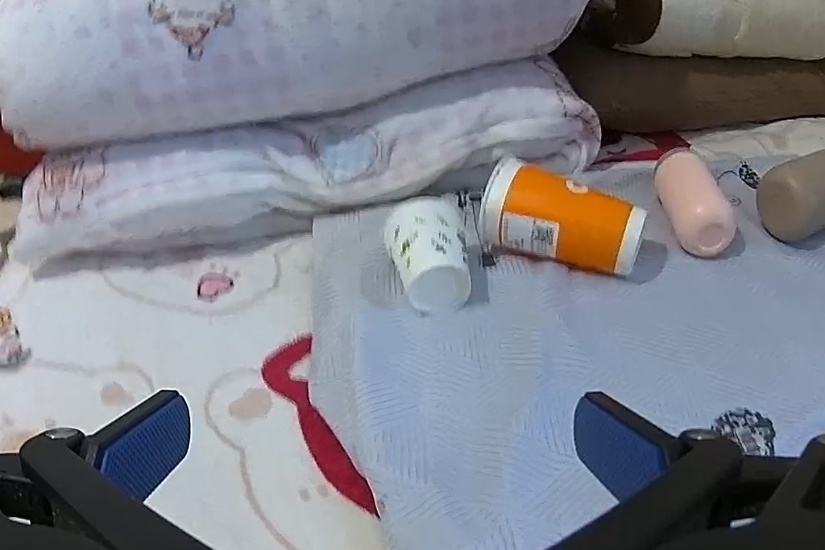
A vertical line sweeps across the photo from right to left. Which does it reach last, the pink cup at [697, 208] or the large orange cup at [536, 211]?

The large orange cup

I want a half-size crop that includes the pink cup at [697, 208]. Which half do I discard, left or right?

Left

